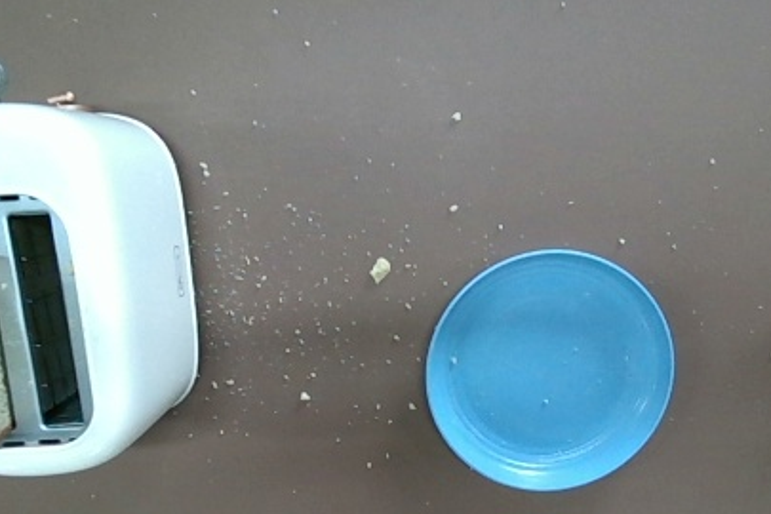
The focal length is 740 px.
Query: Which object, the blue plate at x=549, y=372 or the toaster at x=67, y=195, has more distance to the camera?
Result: blue plate
